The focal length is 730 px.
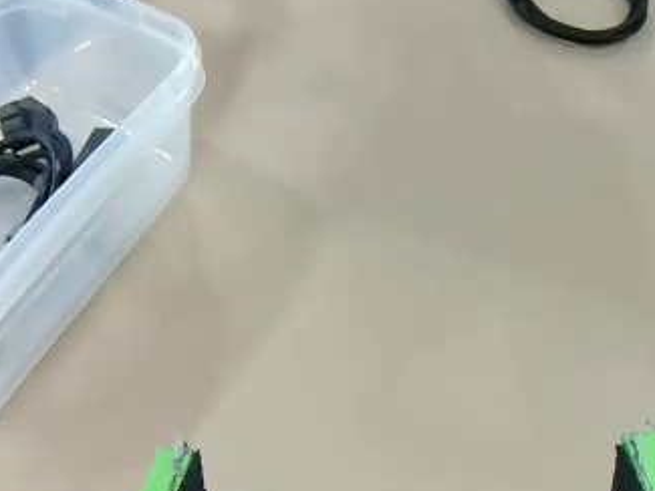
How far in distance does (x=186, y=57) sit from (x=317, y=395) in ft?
0.69

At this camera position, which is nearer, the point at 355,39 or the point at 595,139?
the point at 595,139

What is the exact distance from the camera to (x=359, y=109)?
550 millimetres

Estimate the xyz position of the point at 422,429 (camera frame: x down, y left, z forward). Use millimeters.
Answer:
(107, -54, 412)

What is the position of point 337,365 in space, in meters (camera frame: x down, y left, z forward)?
(0.072, -0.005, 0.434)

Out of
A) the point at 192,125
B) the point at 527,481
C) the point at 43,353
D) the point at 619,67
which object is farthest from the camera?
the point at 619,67

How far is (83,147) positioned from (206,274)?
0.12 meters

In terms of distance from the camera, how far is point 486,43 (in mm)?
601

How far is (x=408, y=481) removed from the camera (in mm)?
394

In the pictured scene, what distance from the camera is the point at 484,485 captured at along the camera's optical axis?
392mm

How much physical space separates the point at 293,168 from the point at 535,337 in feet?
0.67

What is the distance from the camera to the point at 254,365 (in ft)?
1.42

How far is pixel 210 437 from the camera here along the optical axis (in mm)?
408

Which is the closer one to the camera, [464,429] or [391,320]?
[464,429]

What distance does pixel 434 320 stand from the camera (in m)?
0.45

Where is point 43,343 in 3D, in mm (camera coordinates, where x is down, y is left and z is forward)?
(58, 175, 422)

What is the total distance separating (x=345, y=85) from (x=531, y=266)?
207 mm

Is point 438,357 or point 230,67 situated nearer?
point 438,357

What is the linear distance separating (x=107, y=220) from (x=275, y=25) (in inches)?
10.51

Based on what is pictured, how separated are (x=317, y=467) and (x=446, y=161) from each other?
24.3 cm

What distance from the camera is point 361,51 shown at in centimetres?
59.0

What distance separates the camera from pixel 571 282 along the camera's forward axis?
0.47m

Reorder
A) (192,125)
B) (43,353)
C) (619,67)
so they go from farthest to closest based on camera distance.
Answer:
(619,67) > (192,125) > (43,353)
